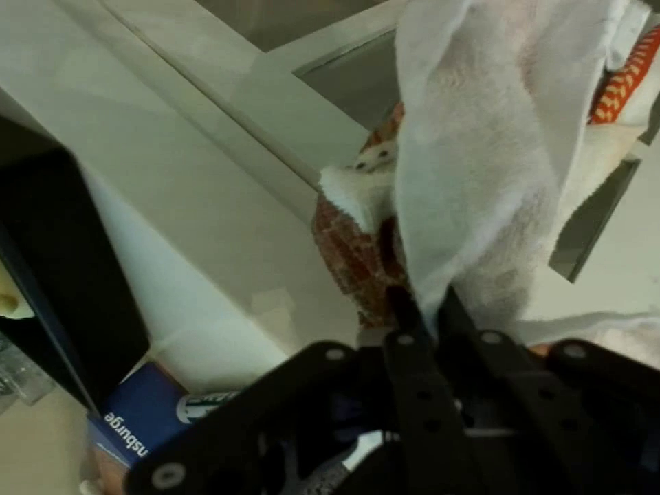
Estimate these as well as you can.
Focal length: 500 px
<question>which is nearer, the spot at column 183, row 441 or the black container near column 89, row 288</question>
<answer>spot at column 183, row 441</answer>
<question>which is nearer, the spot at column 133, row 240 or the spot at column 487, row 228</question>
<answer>spot at column 487, row 228</answer>
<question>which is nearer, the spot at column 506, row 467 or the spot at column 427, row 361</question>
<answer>spot at column 506, row 467</answer>
